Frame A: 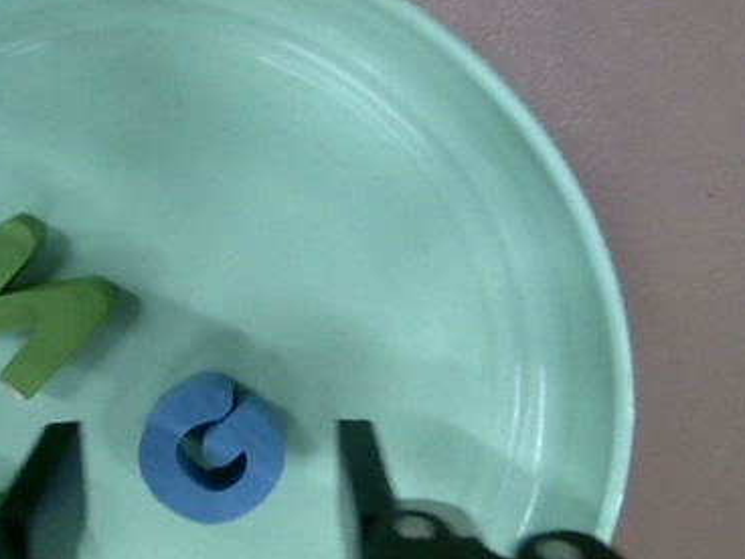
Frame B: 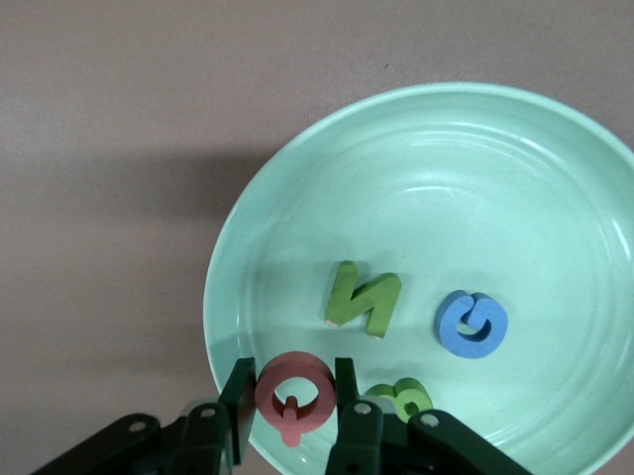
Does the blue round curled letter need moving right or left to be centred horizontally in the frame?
Left
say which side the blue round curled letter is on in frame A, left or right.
Left
